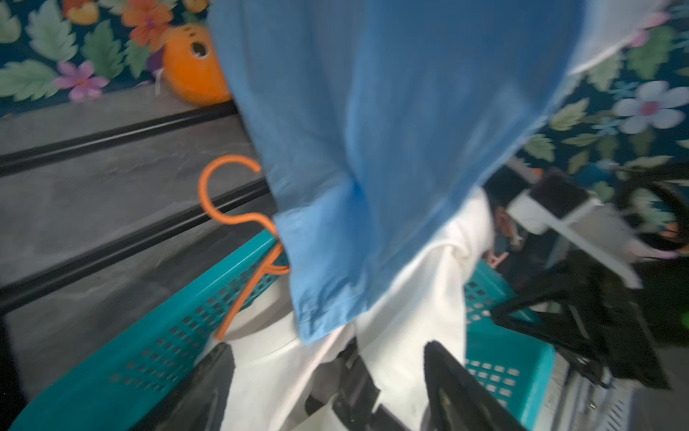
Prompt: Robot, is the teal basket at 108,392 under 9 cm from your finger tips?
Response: no

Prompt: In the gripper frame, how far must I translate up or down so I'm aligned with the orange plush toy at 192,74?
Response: 10.4 cm up

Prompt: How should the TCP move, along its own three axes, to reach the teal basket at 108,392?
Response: 15.3 cm left; 8.7 cm down; 3.4 cm forward

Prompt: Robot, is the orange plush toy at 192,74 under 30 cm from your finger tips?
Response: no

